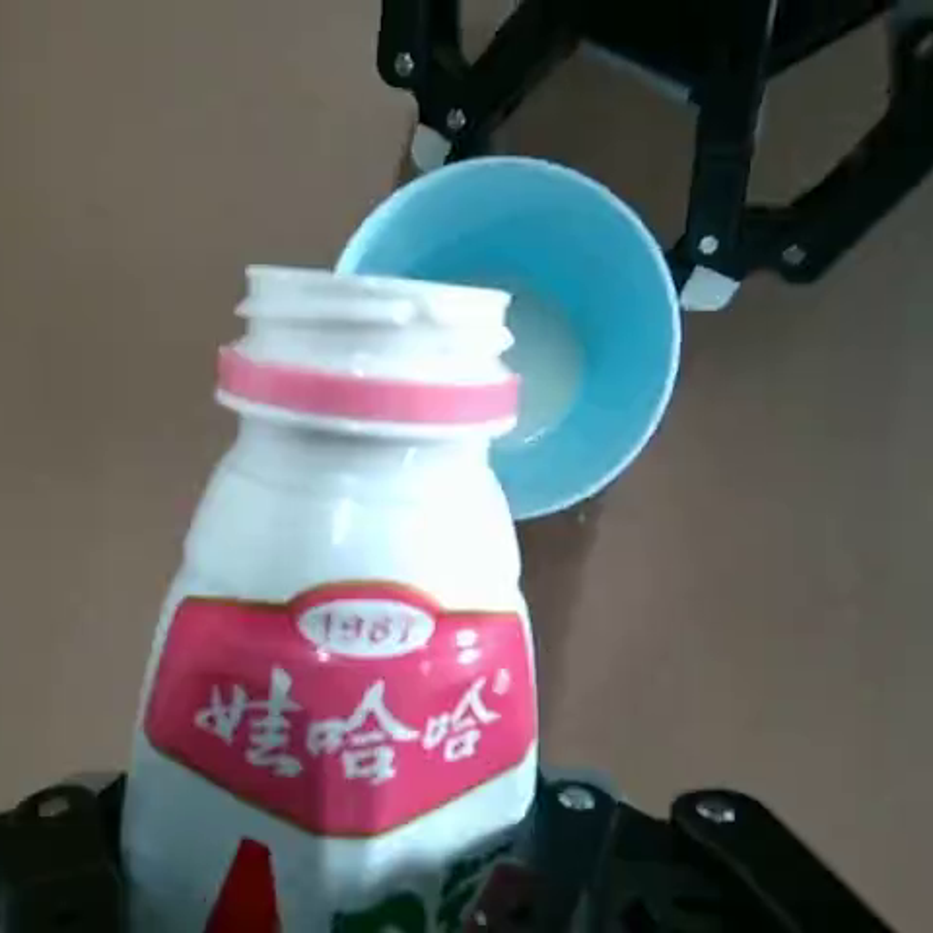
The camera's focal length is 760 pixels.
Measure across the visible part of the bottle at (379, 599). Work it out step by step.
Real size ≈ 4.5 cm
Edges: (168, 599), (521, 599)
Size in the image = 521 - 168 = 353 px
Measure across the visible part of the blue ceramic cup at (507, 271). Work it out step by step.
Real size ≈ 7.4 cm
Edges: (436, 172), (638, 451)
Size in the image = √((638 - 436)² + (451 - 172)²) = 344 px
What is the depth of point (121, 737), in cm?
26.4
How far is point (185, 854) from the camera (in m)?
0.087
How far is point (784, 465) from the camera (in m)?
0.239
